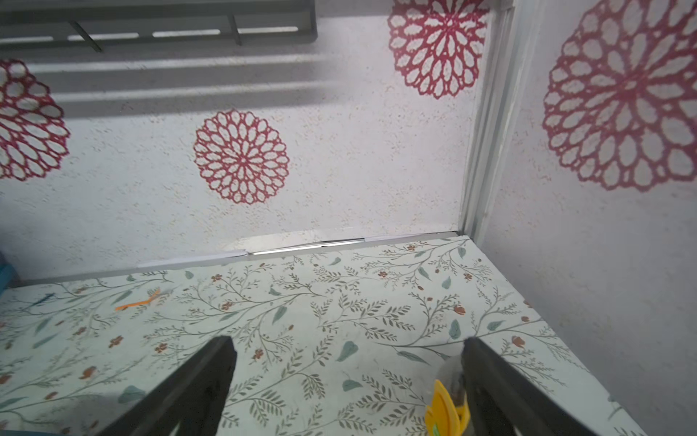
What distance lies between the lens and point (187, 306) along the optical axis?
1.292ft

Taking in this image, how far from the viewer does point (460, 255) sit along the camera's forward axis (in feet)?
1.50

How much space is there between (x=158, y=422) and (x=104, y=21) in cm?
42.7

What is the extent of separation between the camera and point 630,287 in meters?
0.27

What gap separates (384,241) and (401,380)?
0.947 ft

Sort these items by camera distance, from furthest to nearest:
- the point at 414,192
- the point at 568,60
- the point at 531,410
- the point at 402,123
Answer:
the point at 414,192 → the point at 402,123 → the point at 568,60 → the point at 531,410

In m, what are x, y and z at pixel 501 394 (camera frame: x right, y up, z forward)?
(0.047, -0.051, 0.074)

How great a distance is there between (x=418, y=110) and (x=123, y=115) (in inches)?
20.04

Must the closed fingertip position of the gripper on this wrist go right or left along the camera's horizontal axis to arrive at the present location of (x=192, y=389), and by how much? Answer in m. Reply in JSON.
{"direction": "left", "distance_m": 0.047}

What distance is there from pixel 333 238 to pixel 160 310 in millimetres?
328

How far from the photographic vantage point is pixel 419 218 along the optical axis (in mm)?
551

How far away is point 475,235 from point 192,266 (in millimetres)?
584

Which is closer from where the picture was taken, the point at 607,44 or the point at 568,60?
the point at 607,44

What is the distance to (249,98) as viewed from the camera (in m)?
0.42

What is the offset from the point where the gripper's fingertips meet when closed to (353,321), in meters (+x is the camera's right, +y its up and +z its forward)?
(0.012, -0.094, 0.260)

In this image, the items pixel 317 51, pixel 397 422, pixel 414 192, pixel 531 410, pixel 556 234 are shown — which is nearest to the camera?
pixel 531 410

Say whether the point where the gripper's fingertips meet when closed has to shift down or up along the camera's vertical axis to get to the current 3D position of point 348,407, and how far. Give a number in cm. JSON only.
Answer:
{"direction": "down", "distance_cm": 14.4}

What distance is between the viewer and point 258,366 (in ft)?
1.01

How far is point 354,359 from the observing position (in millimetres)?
307

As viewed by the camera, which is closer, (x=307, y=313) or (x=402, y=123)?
(x=307, y=313)

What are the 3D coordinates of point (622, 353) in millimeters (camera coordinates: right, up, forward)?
(326, -152, 285)

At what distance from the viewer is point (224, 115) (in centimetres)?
42.8

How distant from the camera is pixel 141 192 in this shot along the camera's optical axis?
46.1cm

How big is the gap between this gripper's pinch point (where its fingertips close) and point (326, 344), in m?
0.26

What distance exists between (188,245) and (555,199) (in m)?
0.66

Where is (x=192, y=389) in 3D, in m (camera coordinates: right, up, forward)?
(-0.046, -0.049, 0.074)

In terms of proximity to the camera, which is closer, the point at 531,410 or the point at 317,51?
the point at 531,410
